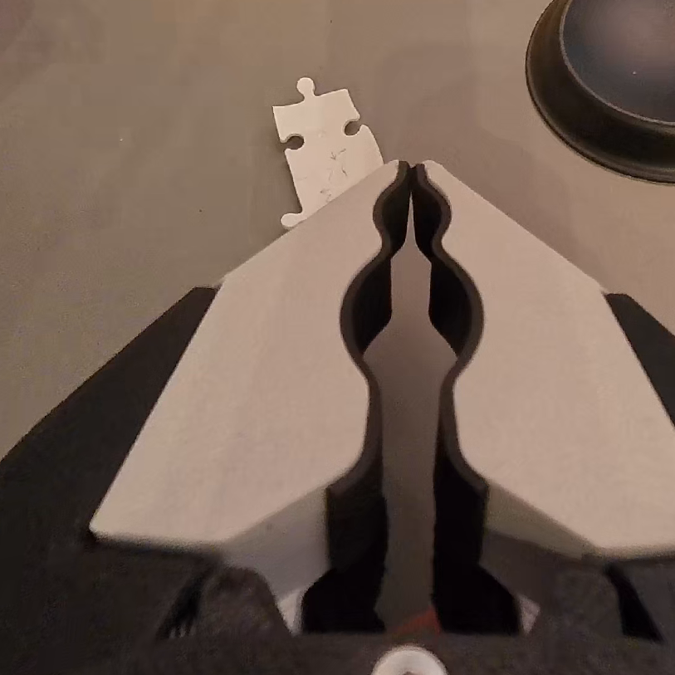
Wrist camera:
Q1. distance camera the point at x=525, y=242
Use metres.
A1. Roughly 0.102 metres from the viewpoint.

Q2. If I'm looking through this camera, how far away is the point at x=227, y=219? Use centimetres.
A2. I'd say 20.8 centimetres.

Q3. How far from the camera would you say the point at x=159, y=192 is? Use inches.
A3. 8.7 inches or so.

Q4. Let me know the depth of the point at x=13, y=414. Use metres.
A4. It's roughly 0.205 metres from the lens.

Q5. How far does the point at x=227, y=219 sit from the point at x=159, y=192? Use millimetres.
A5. I get 29 millimetres.

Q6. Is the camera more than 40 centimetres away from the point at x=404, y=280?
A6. No.

